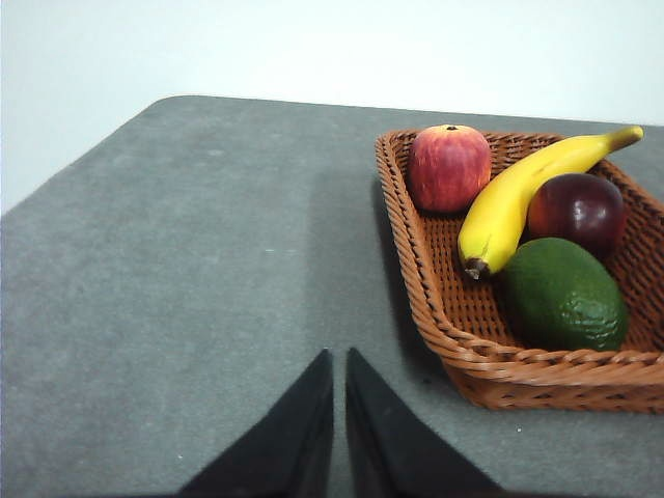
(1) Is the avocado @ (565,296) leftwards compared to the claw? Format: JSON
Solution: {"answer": false}
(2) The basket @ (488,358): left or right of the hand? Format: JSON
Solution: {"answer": "right"}
